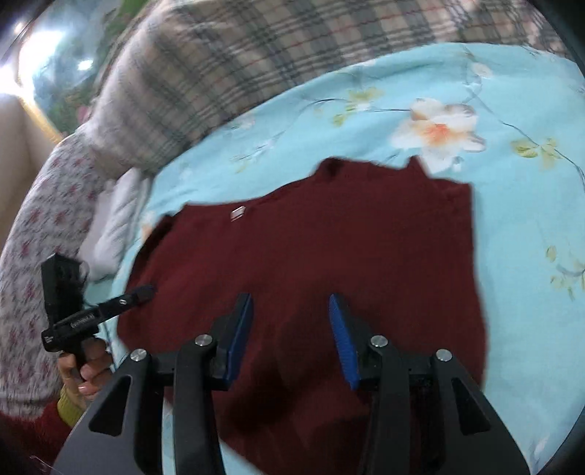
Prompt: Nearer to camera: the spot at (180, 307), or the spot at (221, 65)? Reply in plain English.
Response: Of the spot at (180, 307) and the spot at (221, 65), the shallower in depth is the spot at (180, 307).

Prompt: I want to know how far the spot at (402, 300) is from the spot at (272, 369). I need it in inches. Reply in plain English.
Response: The vector from the spot at (402, 300) to the spot at (272, 369) has a length of 3.6 inches.

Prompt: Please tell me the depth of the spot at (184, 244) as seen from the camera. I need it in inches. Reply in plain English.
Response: Looking through the camera, the spot at (184, 244) is about 10.0 inches away.

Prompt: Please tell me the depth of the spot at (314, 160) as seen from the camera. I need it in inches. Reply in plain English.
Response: The spot at (314, 160) lies at roughly 9.7 inches from the camera.

